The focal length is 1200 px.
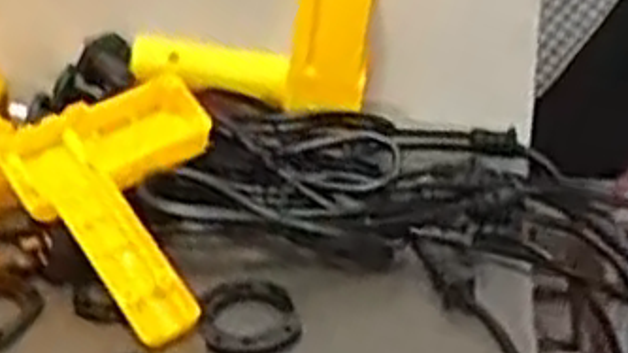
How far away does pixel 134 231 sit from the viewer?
614 millimetres

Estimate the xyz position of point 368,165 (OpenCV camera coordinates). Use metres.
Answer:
(0.031, -0.006, 0.681)

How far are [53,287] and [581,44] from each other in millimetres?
769

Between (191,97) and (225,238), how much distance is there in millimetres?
87

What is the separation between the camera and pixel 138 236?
0.61 m

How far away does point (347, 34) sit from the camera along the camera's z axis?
2.423ft

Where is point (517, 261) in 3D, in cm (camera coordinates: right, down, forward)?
(10.7, 4.5, 64.0)

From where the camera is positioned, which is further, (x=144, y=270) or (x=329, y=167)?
(x=329, y=167)

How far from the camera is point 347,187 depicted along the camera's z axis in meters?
0.67

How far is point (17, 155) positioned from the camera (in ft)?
2.10

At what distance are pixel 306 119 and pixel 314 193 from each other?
54 millimetres

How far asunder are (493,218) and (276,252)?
117mm

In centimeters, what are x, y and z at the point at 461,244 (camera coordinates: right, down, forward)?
(7.7, 3.6, 64.0)

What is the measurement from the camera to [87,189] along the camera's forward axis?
2.070 ft

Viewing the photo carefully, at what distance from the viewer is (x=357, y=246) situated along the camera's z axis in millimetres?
630

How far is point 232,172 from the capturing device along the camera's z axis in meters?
0.67

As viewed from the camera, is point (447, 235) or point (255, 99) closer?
point (447, 235)

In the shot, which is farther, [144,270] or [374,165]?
[374,165]

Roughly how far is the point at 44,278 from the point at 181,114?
0.399 feet

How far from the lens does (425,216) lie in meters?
0.64

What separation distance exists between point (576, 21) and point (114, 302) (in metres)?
0.75
